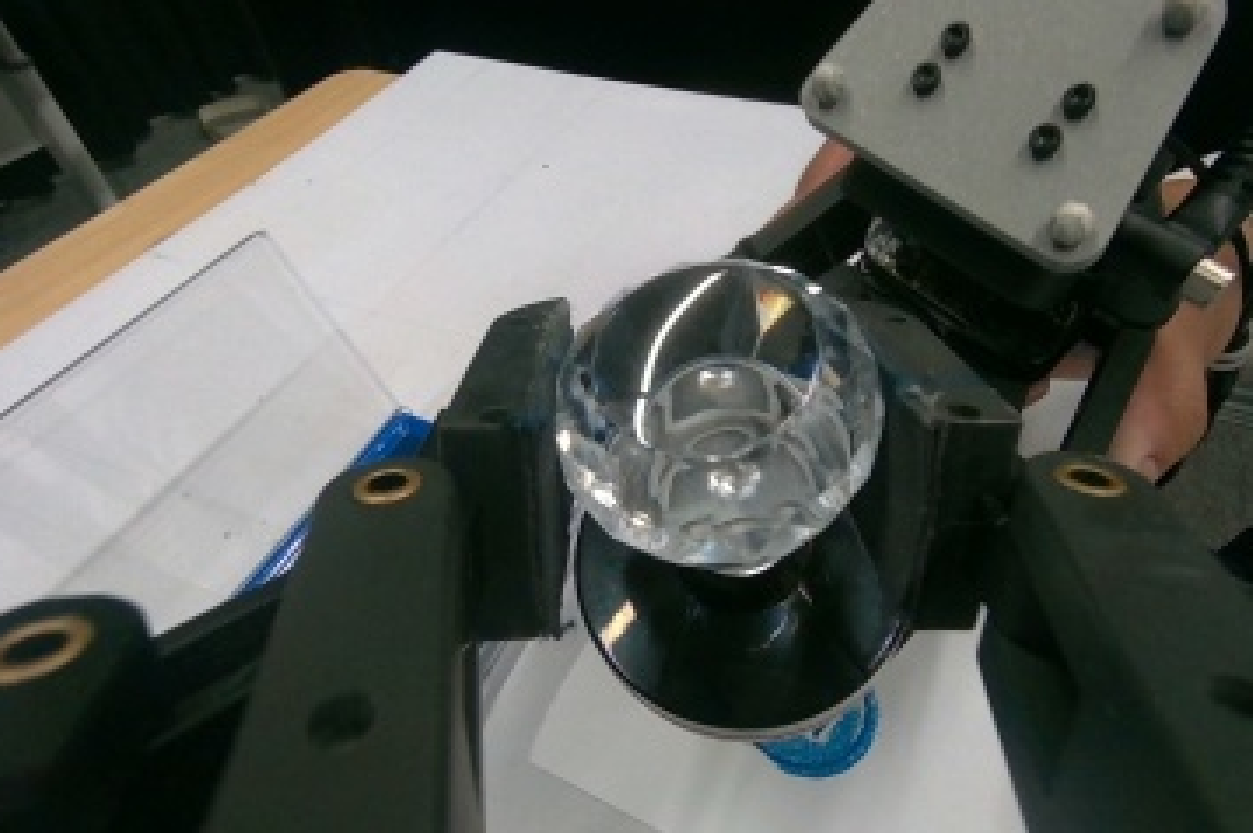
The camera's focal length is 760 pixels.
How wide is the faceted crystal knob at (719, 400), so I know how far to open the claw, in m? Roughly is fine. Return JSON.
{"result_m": 0.04}
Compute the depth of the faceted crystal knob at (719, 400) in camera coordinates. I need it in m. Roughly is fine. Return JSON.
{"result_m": 0.09}
